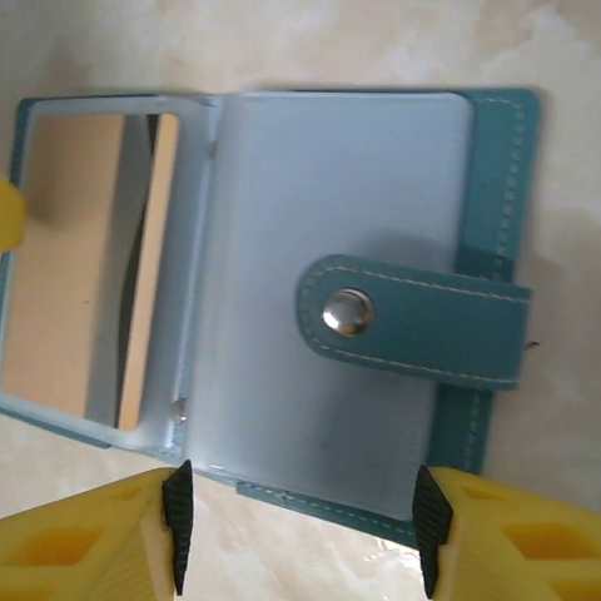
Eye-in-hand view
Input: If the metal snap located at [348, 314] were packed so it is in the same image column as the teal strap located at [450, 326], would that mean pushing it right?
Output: yes
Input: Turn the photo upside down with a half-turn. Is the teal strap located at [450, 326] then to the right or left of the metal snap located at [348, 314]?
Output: left
